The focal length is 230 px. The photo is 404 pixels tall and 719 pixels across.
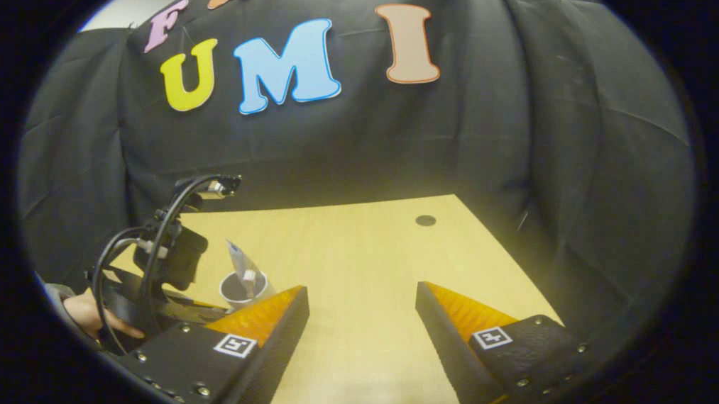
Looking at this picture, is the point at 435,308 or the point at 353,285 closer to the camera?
the point at 435,308

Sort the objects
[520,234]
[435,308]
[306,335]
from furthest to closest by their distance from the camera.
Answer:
[520,234], [306,335], [435,308]

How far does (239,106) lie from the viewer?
63.4 cm

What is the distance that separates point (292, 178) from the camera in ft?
2.37

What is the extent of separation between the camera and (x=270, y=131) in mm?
658

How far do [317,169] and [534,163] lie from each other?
695 mm

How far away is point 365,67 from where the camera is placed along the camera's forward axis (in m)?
0.54

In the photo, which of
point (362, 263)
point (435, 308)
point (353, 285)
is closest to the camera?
point (435, 308)

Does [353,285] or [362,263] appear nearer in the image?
[353,285]

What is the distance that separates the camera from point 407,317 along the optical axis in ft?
0.98

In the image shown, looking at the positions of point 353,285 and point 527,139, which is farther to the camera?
point 527,139

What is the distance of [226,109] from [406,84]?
1.989ft

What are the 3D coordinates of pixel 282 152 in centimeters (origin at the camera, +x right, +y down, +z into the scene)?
(-24.7, -18.0, 68.5)

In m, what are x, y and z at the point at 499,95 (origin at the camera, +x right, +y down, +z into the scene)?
(0.418, -0.352, 0.515)

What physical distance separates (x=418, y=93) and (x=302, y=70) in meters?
0.35

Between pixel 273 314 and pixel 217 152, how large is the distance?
80.7cm

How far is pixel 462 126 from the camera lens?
595mm

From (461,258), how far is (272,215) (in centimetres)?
57.0

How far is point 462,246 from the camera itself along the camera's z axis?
0.45 metres

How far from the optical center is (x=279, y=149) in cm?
68.1

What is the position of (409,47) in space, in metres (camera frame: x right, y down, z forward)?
(0.145, -0.490, 0.494)

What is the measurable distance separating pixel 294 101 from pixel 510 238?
3.019 feet

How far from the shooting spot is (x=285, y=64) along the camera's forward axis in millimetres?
551
